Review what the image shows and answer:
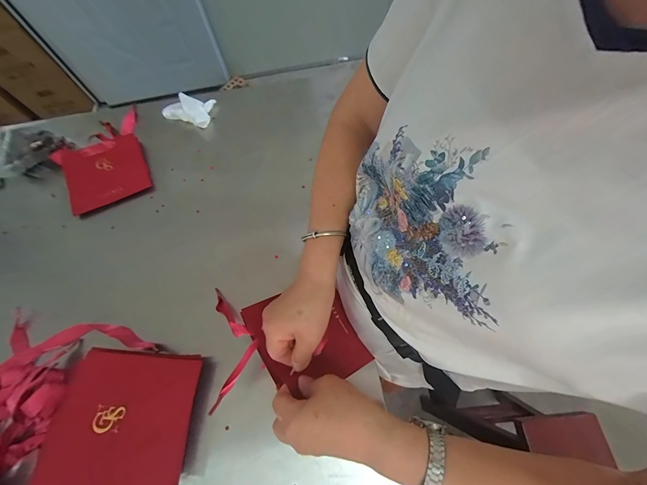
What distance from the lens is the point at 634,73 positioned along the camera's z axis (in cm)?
11.0

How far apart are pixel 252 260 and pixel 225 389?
0.326 metres

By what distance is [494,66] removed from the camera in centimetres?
15.3

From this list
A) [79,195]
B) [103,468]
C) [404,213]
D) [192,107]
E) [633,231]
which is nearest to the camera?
[633,231]

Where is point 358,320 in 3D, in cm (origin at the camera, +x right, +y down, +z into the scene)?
(4.6, 10.1, 36.0)

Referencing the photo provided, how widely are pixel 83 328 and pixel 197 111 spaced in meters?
0.455

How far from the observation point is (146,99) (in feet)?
6.218

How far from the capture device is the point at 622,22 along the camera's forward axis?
11.5cm

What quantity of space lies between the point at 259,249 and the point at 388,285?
42.2cm

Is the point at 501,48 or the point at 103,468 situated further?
the point at 103,468

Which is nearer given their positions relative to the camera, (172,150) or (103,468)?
(103,468)

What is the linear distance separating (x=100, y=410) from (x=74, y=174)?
440 mm

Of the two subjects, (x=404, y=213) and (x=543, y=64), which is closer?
(x=543, y=64)

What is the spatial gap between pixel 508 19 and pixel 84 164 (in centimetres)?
68.0

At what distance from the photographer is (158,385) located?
1.139 feet

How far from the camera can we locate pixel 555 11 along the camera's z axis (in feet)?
0.430

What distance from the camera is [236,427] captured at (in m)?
0.357

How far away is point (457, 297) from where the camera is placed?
18.7 centimetres

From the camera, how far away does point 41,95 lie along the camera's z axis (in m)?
1.688

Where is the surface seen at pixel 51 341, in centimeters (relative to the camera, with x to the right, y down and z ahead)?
(-39.7, 14.5, 40.3)

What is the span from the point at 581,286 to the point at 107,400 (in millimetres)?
462

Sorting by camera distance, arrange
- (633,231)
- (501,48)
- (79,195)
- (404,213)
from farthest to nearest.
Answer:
1. (79,195)
2. (404,213)
3. (501,48)
4. (633,231)

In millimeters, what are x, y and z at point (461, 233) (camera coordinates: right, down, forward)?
(93, -6, 187)
